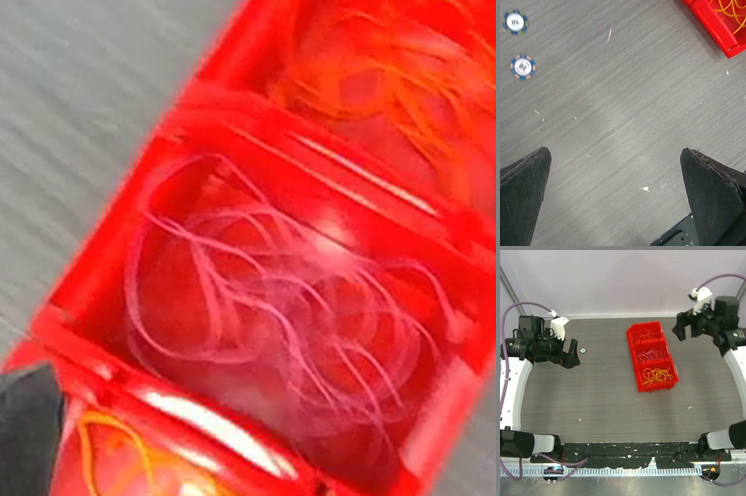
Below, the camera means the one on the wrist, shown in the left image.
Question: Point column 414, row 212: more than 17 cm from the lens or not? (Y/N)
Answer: Y

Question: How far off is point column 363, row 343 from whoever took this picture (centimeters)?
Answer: 45.0 cm

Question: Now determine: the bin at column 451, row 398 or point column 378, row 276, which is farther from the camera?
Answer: point column 378, row 276

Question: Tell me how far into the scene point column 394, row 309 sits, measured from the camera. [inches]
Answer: 17.7 in

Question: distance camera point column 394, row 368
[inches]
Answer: 17.5 in

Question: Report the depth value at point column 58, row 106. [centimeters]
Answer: 50.0 cm

